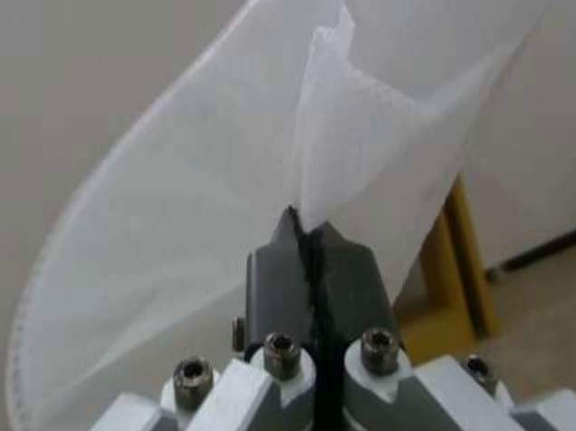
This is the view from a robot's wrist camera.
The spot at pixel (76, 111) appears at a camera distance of 1.9 metres.
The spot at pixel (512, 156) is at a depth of 2.1 metres.
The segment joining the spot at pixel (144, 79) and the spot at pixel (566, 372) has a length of 1.7 metres.
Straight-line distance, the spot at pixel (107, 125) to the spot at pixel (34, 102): 0.3 metres.
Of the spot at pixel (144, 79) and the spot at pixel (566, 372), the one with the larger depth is the spot at pixel (144, 79).
